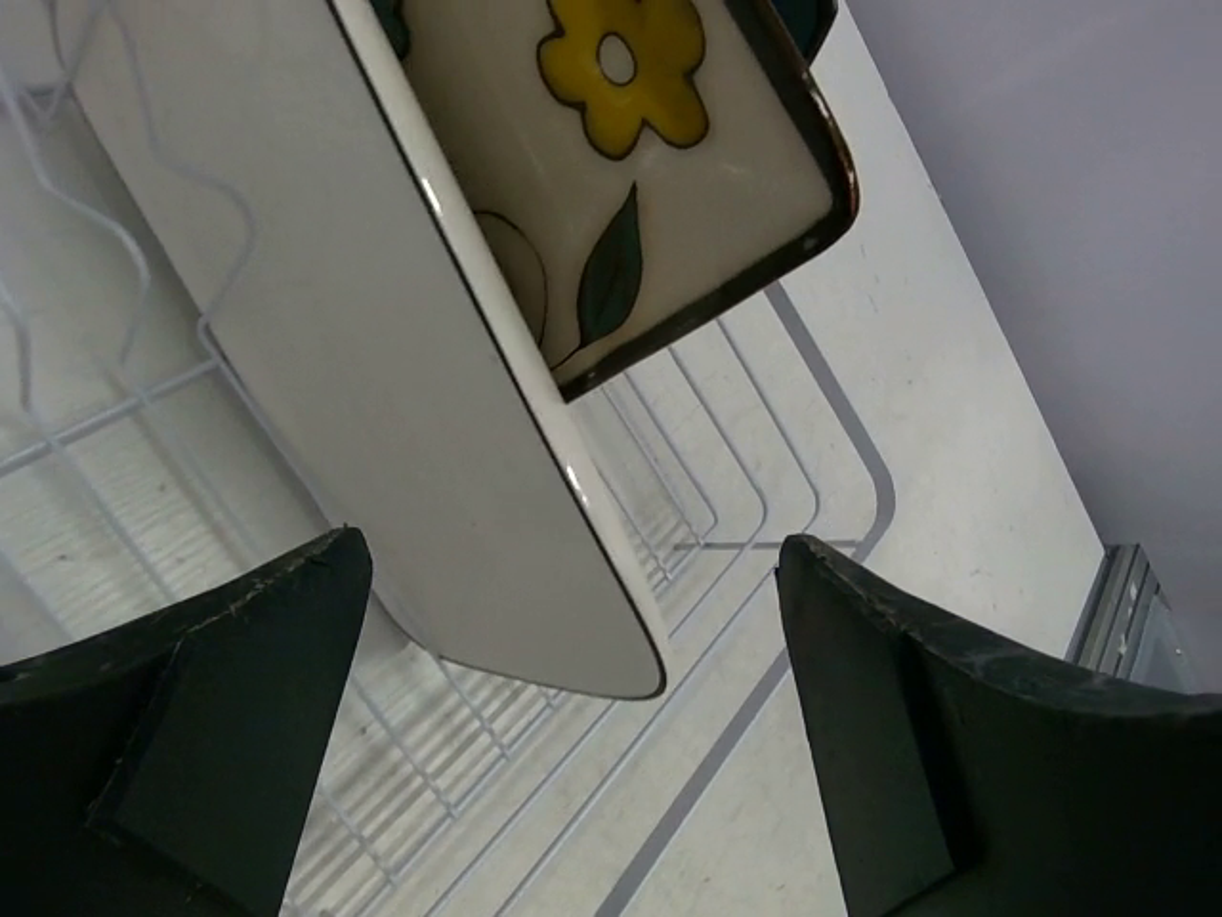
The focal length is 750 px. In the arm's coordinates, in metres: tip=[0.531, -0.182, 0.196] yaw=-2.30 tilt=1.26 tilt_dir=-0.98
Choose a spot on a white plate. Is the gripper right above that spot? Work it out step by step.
White plate: pixel (382, 344)
Going straight down, the gripper lands at: (303, 614)
Offset right in the picture ≈ -0.021 m (as if seen from straight overhead; perspective puts the point's pixel right of the landing spot)
Offset up in the picture ≈ 0.062 m
Picture right, in the arm's axes = (cos(yaw), sin(yaw)) = (cos(-2.30), sin(-2.30)) = (-0.666, -0.746)
Picture up, in the arm's axes = (-sin(yaw), cos(yaw)) = (0.746, -0.666)
Move = offset right × picture right + offset up × picture up = -0.021 × (-0.666, -0.746) + 0.062 × (0.746, -0.666) = (0.060, -0.026) m
Goal = tip + move = (0.531, -0.182) + (0.060, -0.026) = (0.591, -0.208) m
Length of the move = √(0.060² + (-0.026)²) = 0.065 m
Lined up (within 0.02 m)? 0.065 ≥ 0.02, so no
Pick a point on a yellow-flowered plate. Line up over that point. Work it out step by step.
Yellow-flowered plate: pixel (629, 172)
Going straight down, the gripper lands at: (303, 614)
Offset right in the picture ≈ 0.015 m
Offset up in the picture ≈ 0.094 m
Picture right, in the arm's axes = (cos(yaw), sin(yaw)) = (cos(-2.30), sin(-2.30)) = (-0.666, -0.746)
Picture up, in the arm's axes = (-sin(yaw), cos(yaw)) = (0.746, -0.666)
Move = offset right × picture right + offset up × picture up = 0.015 × (-0.666, -0.746) + 0.094 × (0.746, -0.666) = (0.060, -0.074) m
Goal = tip + move = (0.531, -0.182) + (0.060, -0.074) = (0.591, -0.256) m
Length of the move = √(0.060² + (-0.074)²) = 0.095 m
Lined up before moving (within 0.02 m)? 0.095 ≥ 0.02, so no
